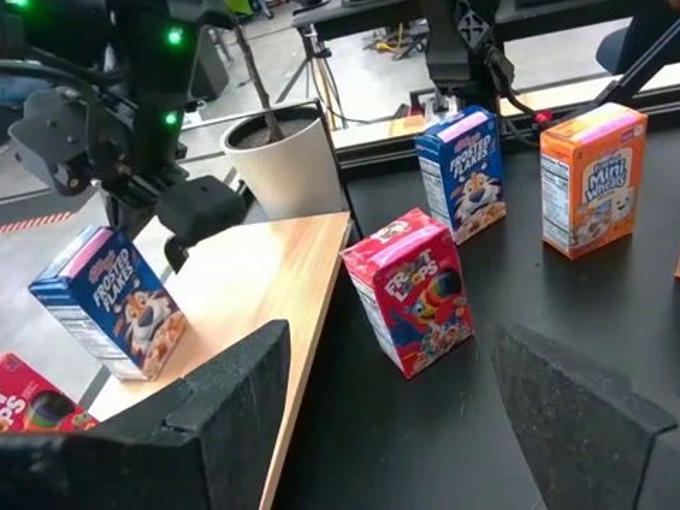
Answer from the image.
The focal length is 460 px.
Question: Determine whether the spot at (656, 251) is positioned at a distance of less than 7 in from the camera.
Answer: no

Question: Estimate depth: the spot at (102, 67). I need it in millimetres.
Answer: 299 mm

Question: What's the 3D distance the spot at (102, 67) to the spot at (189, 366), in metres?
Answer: 0.247 m

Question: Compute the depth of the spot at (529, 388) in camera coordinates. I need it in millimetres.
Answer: 87 mm

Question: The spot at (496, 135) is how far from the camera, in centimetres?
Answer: 45.1 cm

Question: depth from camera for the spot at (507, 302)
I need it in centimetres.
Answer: 41.5 cm

